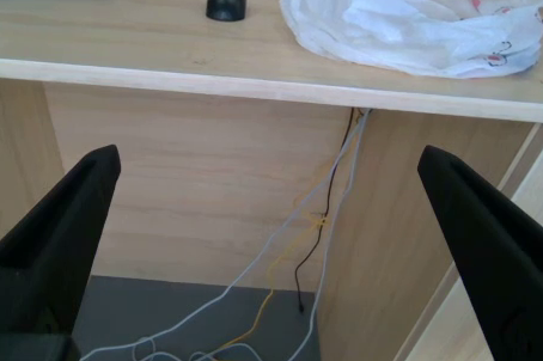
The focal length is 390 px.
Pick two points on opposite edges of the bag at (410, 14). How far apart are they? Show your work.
Physical size ≈ 27.6 cm
Edge pixels: (284, 14), (538, 14)
Size in pixels = 538 − 284 = 254 px
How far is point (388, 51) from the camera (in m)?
0.360
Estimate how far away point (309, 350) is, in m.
1.124
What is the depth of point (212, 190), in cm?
104.6
